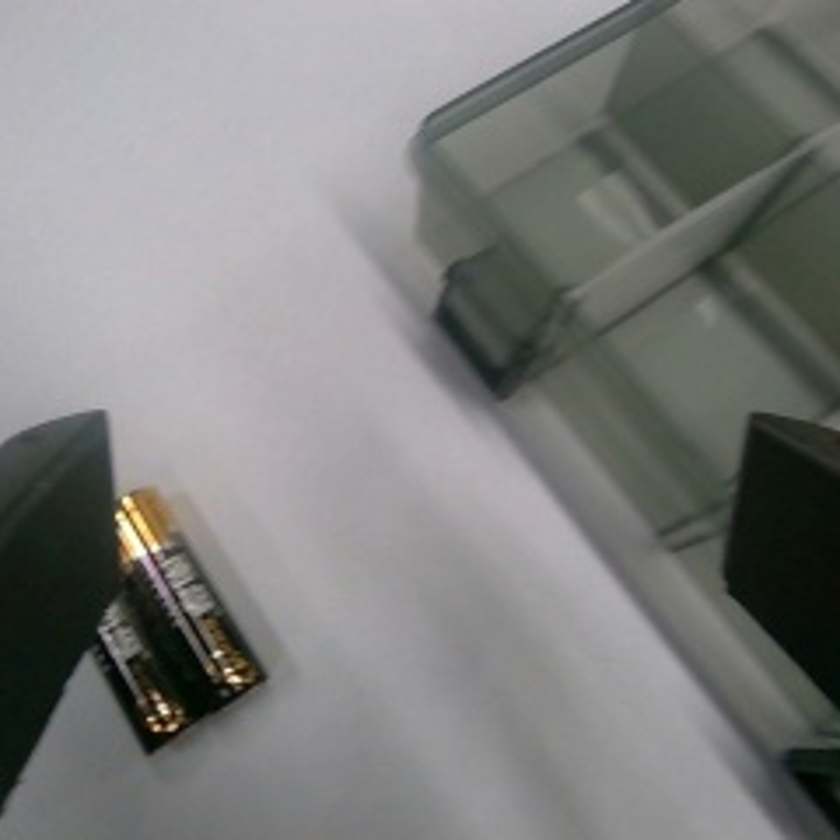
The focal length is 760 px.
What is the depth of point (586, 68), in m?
0.176
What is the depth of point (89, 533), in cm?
8.8
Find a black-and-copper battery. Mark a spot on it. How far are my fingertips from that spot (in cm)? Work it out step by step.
Where the fingertips would meet: pixel (408, 463), depth ≈ 11.2 cm
Black-and-copper battery: pixel (218, 670), depth ≈ 15.3 cm
Forward = object depth − fingertip depth = 15.3 − 11.2 = 4.1 cm
Right of the fingertips ≈ -3.5 cm
Down from the fingertips ≈ 4.4 cm
Straight-line distance = √(forward² + right² + down²) = √(4.1² + (-3.5)² + 4.4²) = 7.0 cm
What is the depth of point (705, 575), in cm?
16.1
